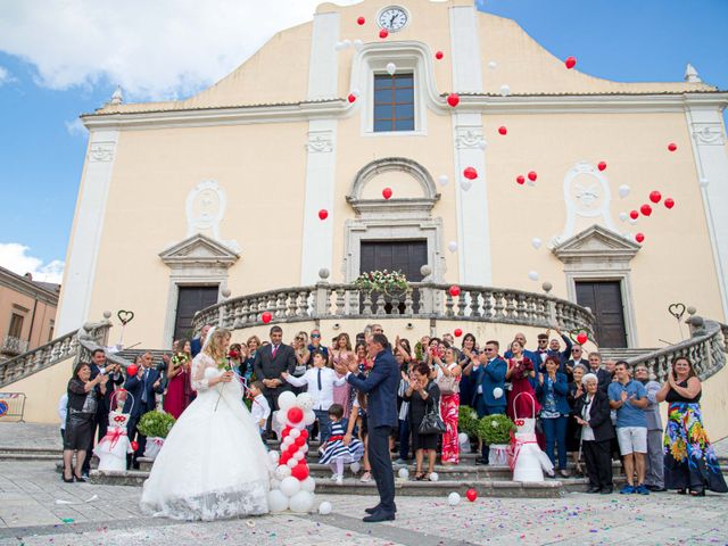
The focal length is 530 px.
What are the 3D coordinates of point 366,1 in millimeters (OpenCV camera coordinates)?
(100, -9583, 18625)

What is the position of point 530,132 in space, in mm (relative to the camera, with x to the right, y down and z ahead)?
(5304, -4471, 16781)

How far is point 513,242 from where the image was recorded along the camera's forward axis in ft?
51.5

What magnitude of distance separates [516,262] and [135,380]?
11.4 metres

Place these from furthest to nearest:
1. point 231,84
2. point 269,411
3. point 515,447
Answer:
point 231,84 → point 269,411 → point 515,447

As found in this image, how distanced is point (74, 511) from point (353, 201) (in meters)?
12.5

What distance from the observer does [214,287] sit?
53.7 ft

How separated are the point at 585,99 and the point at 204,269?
13.1 meters

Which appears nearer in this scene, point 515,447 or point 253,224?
point 515,447

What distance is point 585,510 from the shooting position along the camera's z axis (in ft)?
16.2

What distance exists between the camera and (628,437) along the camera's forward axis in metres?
6.33

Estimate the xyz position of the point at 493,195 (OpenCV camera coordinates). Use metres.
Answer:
(3.97, -2.39, 16.20)

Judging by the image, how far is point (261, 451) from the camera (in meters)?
4.68

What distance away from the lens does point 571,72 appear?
17.5 metres

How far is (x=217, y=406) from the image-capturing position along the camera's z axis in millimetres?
4695

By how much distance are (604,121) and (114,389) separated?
1592 cm

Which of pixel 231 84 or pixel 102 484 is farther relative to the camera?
pixel 231 84

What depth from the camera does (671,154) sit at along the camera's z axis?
16.1 meters

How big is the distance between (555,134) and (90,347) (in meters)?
14.6

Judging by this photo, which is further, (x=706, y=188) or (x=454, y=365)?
(x=706, y=188)

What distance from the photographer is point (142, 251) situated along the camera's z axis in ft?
54.6

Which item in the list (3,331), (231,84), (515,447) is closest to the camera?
(515,447)

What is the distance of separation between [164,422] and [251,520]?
9.89 feet
